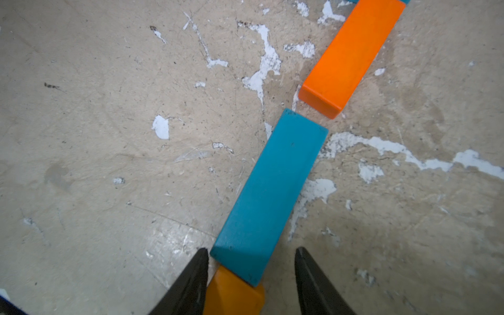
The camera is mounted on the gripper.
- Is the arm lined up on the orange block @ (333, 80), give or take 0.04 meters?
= no
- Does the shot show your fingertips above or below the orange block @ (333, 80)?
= below
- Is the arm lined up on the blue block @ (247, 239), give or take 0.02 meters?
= yes
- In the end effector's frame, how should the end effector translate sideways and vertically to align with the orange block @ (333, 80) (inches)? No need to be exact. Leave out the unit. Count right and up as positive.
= 2, 3
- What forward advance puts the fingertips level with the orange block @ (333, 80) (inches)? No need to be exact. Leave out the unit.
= 2
